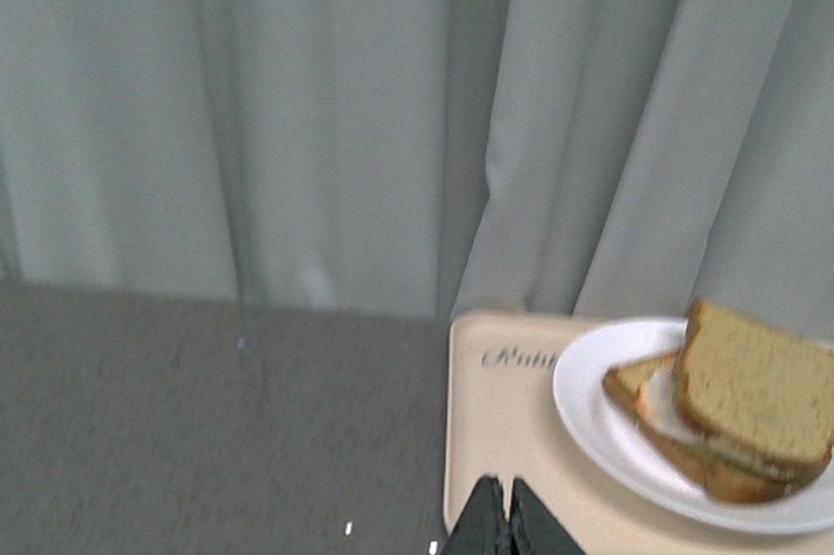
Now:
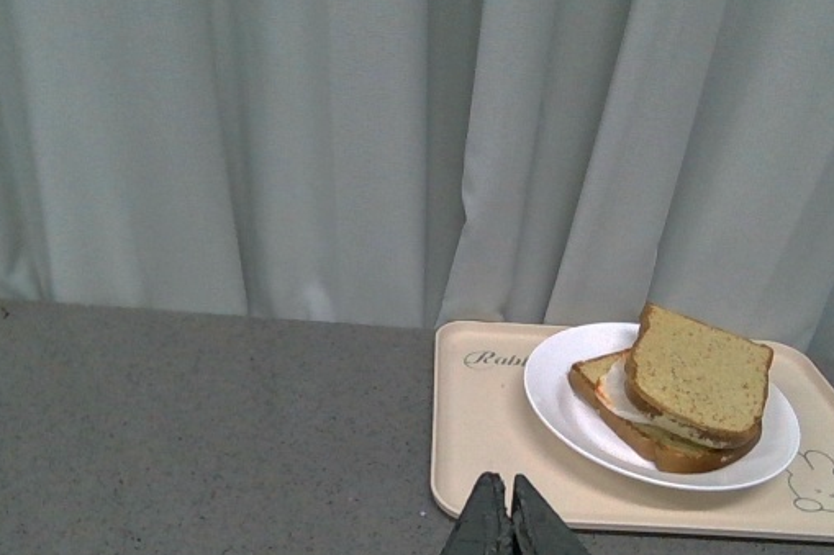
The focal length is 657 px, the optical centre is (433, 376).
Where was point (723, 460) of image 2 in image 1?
[787, 491]
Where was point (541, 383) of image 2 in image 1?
[572, 391]
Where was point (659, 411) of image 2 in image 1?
[715, 433]
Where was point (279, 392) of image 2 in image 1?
[270, 393]
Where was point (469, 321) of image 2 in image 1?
[489, 313]
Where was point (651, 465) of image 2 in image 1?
[700, 494]
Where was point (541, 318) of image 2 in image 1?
[570, 309]
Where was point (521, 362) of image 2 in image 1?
[548, 363]
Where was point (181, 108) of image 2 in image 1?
[159, 61]
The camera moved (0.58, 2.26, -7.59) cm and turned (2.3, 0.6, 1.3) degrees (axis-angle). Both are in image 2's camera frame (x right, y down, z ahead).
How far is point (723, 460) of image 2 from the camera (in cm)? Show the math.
Match in image 1: (787, 491)
Lens distortion: small
With the camera's turn undone = (787, 491) rotated by (-2.3, -0.6, -1.3) degrees = (784, 510)
Parallax in x = 784 − 723 = 61 px
Pixels from centre = 784 − 433 = 351 px
Depth = (focal length × move right − pixels from centre × move ahead) ÷ parallax = (657 × 0.58 − 351 × (-7.59)) ÷ 61 = (381.06 − (-2664.09)) ÷ 61 = 3045.15 ÷ 61 = 49.9 cm
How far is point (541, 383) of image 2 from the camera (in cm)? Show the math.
Match in image 1: (572, 391)
Lens distortion: small
With the camera's turn undone = (572, 391) rotated by (-2.3, -0.6, -1.3) degrees = (566, 414)
Parallax in y = 414 − 383 = 31 px
Pixels from centre = 414 − 376 = 38 px
Depth = (focal length × move down − pixels from centre × move ahead) ÷ parallax = (657 × 2.26 − 38 × (-7.59)) ÷ 31 = (1484.82 − (-288.42)) ÷ 31 = 1773.24 ÷ 31 = 57.2 cm
